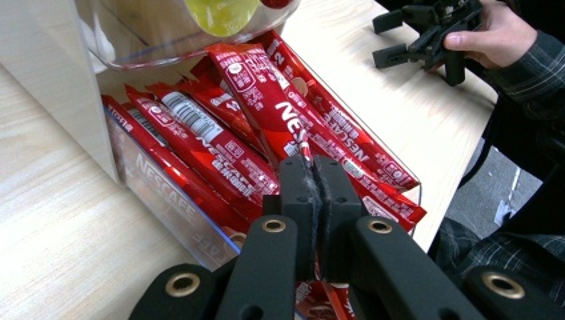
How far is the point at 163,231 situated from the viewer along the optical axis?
18.0 cm

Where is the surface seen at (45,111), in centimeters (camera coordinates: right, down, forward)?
(-16.4, -3.4, 19.9)

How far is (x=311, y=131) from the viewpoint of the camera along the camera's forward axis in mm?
166

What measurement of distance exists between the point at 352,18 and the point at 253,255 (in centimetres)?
46.3

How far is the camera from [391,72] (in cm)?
38.4

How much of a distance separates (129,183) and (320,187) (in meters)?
0.120

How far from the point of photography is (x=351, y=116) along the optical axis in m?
0.188

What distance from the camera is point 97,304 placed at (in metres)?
0.150

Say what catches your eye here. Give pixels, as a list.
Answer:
- clear tray (152, 194)

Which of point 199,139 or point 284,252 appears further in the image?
point 199,139

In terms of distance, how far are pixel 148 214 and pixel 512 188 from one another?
1.893 metres

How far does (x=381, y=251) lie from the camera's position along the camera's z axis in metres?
0.062

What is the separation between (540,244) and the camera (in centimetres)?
27.0

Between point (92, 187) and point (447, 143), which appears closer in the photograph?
point (92, 187)

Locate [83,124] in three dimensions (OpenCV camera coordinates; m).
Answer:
(-0.100, -0.018, 0.143)

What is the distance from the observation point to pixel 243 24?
0.135m

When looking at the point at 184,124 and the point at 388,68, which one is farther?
the point at 388,68

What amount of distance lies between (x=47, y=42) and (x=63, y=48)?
15 mm
